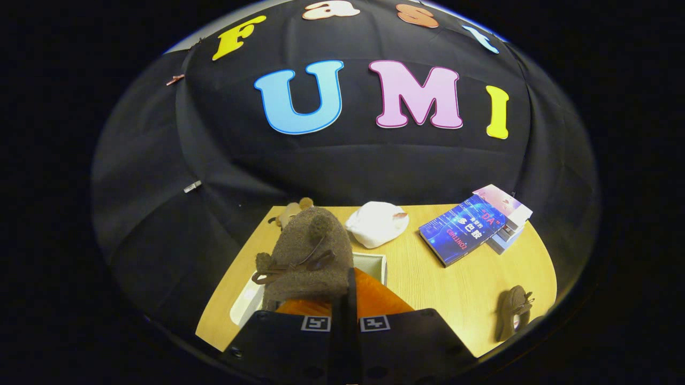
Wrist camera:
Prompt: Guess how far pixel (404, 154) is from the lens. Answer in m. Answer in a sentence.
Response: Pixel (404, 154) sits 0.622 meters from the camera.

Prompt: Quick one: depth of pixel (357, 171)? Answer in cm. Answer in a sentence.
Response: Looking through the camera, pixel (357, 171) is about 67.9 centimeters away.

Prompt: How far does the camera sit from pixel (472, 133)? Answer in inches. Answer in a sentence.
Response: Looking through the camera, pixel (472, 133) is about 21.3 inches away.

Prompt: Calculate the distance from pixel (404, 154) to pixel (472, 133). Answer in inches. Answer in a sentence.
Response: The actual distance between pixel (404, 154) and pixel (472, 133) is close to 13.0 inches.

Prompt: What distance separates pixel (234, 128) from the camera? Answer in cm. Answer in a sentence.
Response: Looking through the camera, pixel (234, 128) is about 57.5 centimeters away.

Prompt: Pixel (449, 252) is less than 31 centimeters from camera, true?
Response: No.

